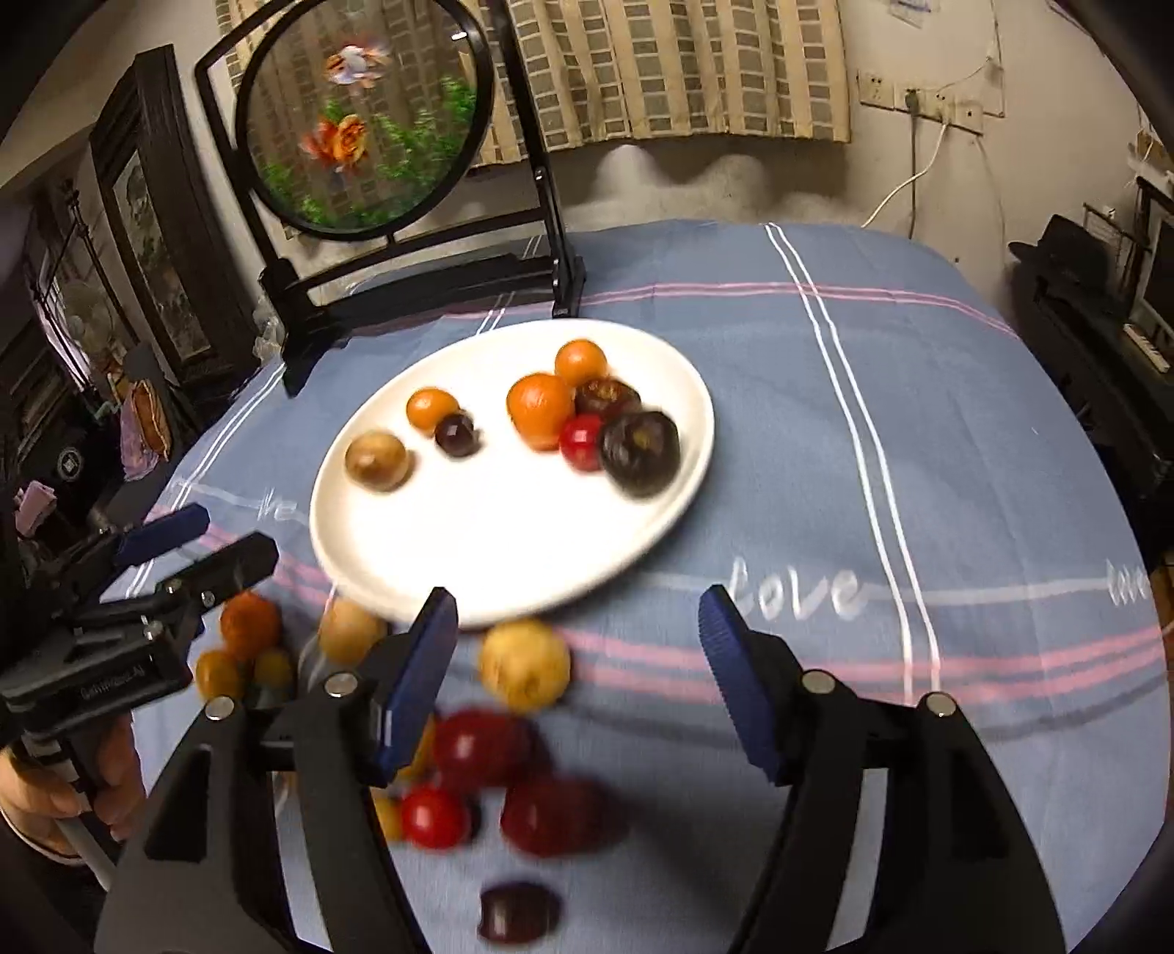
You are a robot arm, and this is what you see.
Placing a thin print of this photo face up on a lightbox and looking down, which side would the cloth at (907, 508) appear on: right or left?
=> right
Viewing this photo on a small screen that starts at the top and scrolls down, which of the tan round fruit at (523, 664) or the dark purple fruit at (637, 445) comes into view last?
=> the tan round fruit
